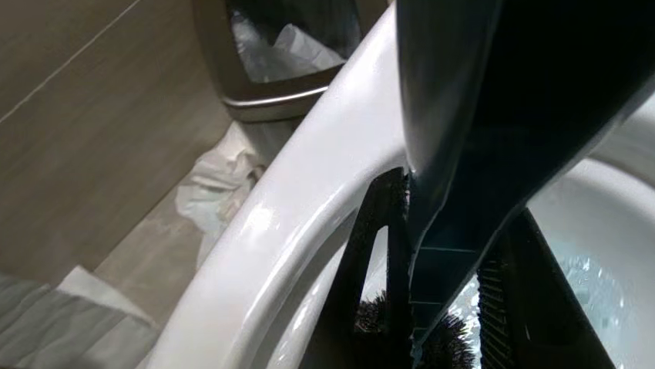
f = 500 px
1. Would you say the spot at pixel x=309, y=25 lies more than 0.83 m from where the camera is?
No.
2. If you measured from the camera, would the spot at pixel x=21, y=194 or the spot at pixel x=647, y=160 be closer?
The spot at pixel x=647, y=160.
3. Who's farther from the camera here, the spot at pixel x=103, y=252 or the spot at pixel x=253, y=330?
The spot at pixel x=103, y=252.
